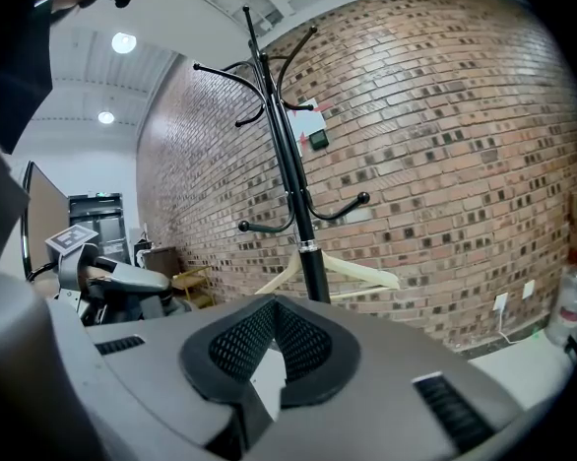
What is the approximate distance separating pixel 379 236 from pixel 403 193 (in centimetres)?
22.7

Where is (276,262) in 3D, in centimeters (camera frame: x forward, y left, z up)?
(97.4, 8.0, -21.3)

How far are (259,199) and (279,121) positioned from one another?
26.64 inches

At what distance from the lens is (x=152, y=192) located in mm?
2323

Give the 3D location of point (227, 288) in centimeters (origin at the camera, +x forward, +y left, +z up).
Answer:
(130.8, 57.0, -55.6)

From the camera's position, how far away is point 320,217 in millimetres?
310

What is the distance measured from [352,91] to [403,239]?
31.02 inches

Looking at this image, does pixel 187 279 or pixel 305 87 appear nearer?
pixel 305 87

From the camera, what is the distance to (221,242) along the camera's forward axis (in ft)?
4.087

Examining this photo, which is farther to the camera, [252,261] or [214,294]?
[214,294]

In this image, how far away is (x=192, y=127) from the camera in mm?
1271

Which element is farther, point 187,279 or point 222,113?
point 187,279

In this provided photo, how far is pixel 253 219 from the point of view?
1012mm

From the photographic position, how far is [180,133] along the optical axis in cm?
143.2

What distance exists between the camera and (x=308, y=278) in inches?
13.01

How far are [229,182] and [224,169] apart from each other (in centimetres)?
13.0

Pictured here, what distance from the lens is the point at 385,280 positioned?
342mm

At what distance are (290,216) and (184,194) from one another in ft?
5.760

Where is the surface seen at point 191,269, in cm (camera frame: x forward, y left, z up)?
(168.5, 125.0, -52.0)

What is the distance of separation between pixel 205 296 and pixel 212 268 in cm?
42.1

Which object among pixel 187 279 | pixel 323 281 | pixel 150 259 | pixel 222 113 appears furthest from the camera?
pixel 150 259

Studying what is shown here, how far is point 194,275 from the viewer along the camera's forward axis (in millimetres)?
1438

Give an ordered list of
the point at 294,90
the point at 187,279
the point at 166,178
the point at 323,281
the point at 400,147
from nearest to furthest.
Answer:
the point at 323,281 < the point at 400,147 < the point at 294,90 < the point at 187,279 < the point at 166,178
